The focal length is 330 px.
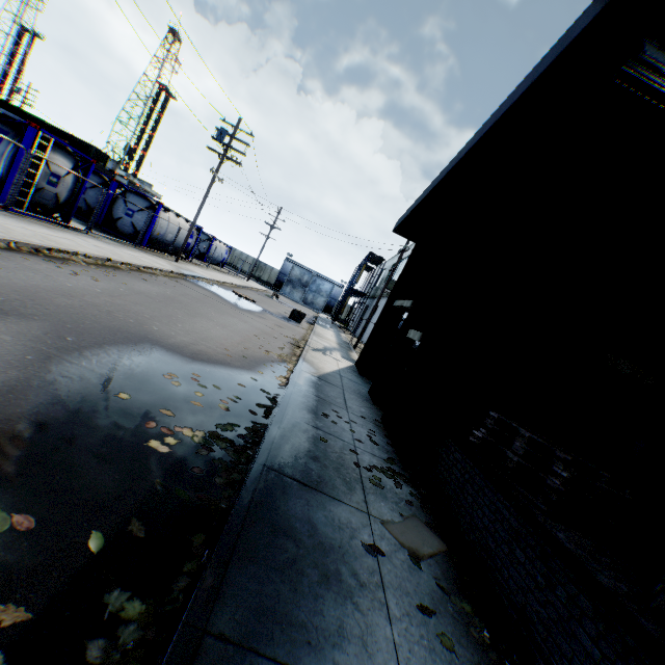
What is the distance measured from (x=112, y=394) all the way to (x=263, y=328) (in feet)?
33.1

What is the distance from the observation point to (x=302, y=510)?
338 cm

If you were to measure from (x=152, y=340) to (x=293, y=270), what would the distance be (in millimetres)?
53682

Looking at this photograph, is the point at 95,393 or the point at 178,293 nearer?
the point at 95,393

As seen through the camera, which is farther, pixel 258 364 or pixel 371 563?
pixel 258 364

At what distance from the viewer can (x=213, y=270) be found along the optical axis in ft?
101

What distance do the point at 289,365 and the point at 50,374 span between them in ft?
21.1

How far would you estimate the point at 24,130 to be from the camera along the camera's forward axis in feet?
36.2

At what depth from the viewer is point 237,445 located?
4379 millimetres

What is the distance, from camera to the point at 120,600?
2.04 meters

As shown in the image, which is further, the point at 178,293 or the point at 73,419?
the point at 178,293

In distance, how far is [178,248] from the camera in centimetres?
2514

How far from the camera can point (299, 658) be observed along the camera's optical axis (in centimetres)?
202

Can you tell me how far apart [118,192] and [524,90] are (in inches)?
942

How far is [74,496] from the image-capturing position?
2568 millimetres

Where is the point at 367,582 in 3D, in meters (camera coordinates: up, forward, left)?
(-2.15, 2.86, -0.30)

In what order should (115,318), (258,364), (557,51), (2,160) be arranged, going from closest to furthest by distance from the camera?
1. (557,51)
2. (115,318)
3. (258,364)
4. (2,160)

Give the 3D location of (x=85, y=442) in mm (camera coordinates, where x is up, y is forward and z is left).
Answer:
(-1042, 3160, 2345)

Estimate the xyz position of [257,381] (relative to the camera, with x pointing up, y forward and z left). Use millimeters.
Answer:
(-1068, 7195, 1630)

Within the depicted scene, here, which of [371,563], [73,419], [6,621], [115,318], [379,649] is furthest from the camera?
[115,318]

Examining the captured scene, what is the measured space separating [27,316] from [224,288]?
17991 mm

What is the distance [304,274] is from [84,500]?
57730 mm

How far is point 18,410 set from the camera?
3133 mm
